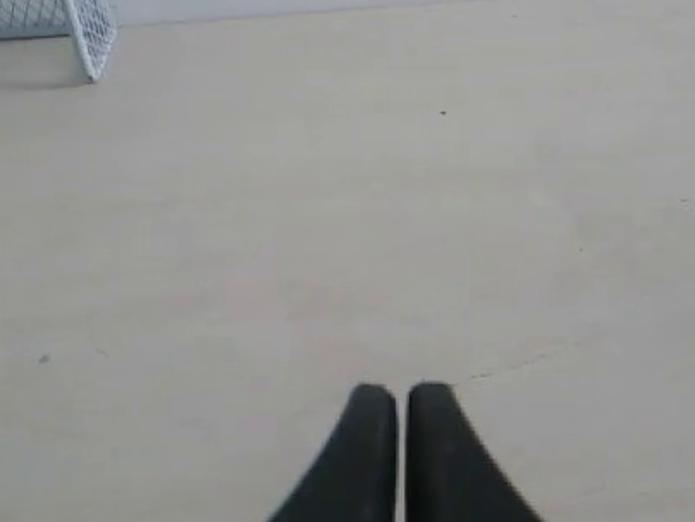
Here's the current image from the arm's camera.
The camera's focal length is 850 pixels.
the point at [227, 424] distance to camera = 35.1 cm
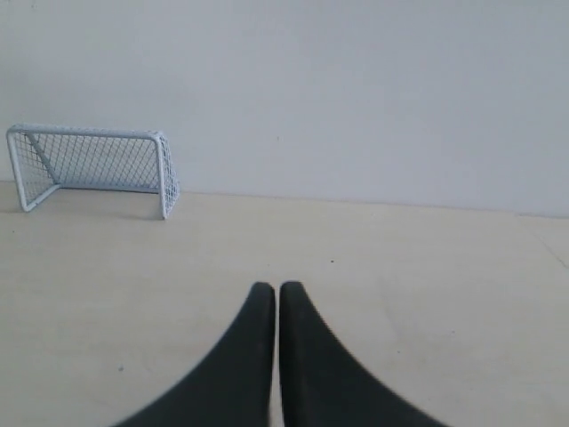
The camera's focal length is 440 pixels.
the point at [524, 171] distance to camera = 66.3 cm
